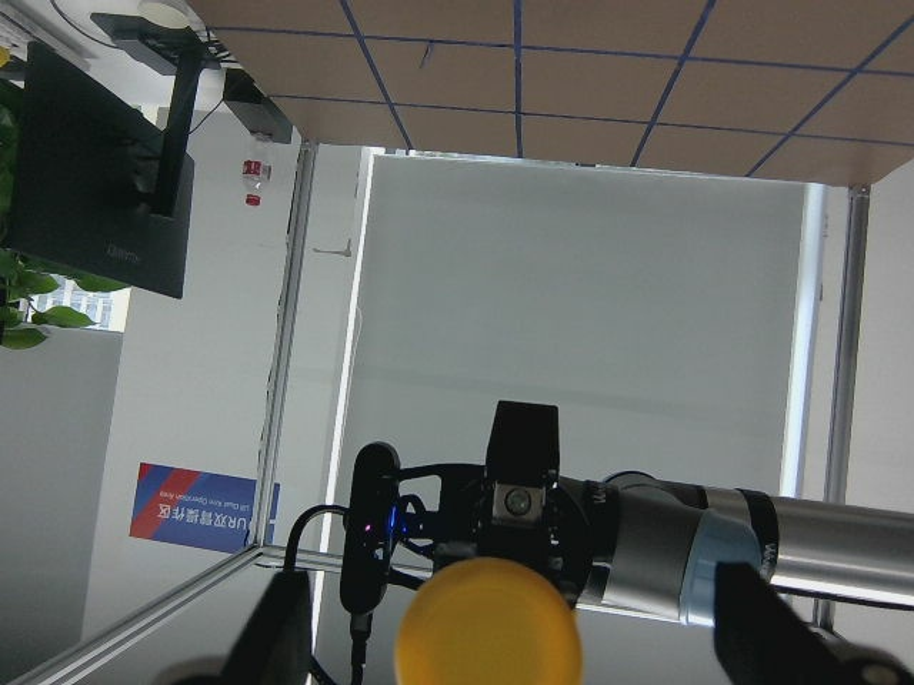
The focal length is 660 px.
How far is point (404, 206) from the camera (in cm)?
265.1
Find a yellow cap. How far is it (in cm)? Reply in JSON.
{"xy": [487, 621], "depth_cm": 17.3}
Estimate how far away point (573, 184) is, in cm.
257.4
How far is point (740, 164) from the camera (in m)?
1.338
